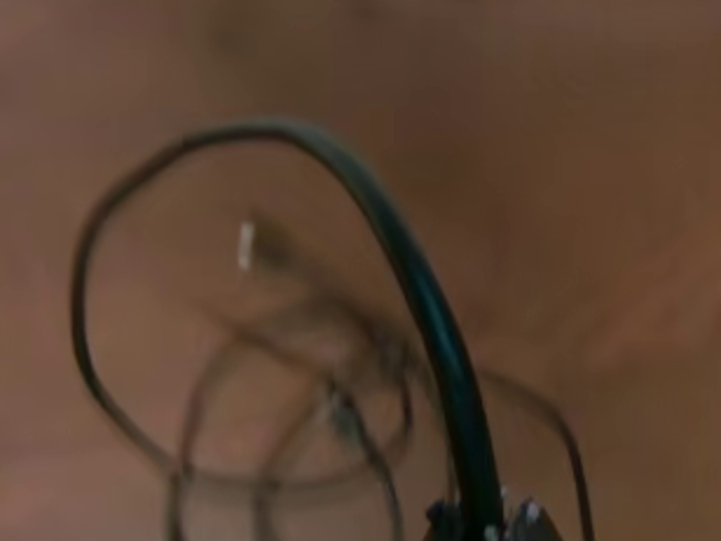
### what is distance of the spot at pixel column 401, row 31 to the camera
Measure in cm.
54.2

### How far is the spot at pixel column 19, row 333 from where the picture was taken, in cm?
45.9

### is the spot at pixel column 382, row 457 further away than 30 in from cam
No.

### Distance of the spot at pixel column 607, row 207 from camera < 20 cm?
No.

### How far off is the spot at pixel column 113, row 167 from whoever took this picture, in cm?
49.4

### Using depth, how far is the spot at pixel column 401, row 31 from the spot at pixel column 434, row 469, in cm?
30.1

